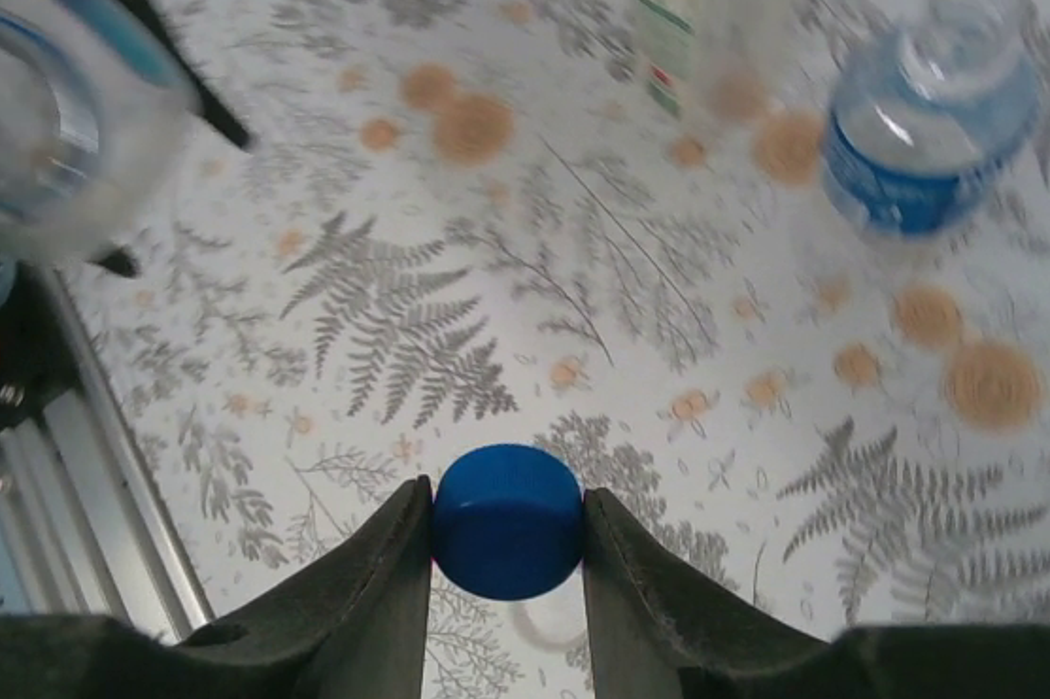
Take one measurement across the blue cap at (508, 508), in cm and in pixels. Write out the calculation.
Actual size ≈ 3.1 cm
Edges: (508, 444), (508, 601)
Size in the image = 601 - 444 = 157 px
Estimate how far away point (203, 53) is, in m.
0.471
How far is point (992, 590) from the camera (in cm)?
31.0
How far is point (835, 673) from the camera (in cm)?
4.0
